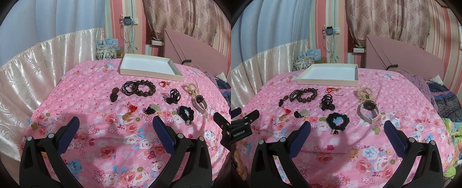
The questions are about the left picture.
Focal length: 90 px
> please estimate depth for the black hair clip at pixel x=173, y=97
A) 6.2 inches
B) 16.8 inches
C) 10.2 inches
C
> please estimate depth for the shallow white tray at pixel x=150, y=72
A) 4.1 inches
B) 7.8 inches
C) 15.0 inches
C
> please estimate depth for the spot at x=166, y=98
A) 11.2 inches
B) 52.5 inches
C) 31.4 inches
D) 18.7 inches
A
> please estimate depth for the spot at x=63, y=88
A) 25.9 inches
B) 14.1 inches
B
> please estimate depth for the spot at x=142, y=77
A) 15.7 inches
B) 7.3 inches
A
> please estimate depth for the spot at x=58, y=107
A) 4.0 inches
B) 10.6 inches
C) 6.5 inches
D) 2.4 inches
B
